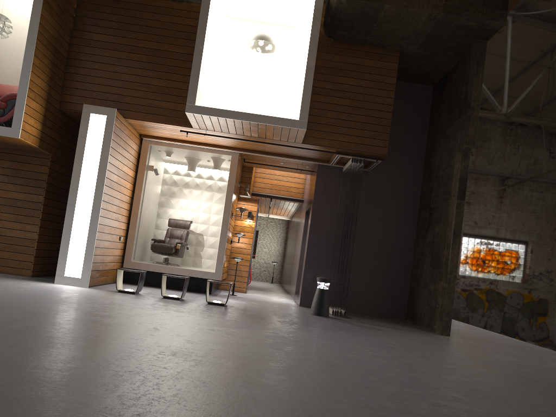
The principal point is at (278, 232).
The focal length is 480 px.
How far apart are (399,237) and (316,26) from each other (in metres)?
4.58

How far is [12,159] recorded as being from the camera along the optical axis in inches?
339

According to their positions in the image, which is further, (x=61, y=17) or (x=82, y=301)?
(x=61, y=17)

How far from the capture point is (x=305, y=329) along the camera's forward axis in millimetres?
6487

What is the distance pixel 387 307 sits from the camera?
10114 millimetres

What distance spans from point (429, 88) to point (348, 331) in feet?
20.2

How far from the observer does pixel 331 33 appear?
345 inches

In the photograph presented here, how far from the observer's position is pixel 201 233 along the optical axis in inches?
456

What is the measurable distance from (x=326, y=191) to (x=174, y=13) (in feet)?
14.9

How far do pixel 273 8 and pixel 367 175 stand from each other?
380 cm

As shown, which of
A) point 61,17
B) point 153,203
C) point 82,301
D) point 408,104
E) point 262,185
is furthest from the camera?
point 262,185

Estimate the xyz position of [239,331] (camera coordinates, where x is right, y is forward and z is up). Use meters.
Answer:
(-0.44, 5.57, -1.15)

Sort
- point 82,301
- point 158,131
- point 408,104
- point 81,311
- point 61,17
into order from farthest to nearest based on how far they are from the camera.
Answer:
1. point 408,104
2. point 158,131
3. point 61,17
4. point 82,301
5. point 81,311

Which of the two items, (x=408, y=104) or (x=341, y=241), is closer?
(x=341, y=241)

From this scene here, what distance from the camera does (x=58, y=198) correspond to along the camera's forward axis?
920cm

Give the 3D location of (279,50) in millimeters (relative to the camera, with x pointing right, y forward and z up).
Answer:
(38, 9705, 3668)

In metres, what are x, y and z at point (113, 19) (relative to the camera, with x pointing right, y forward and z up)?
(-3.02, 8.82, 3.90)

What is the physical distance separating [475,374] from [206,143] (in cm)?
692

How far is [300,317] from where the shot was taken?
7.88 m

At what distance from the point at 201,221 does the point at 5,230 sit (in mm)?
4285

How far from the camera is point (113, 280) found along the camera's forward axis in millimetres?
9397

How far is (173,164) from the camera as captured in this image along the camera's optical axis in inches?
459
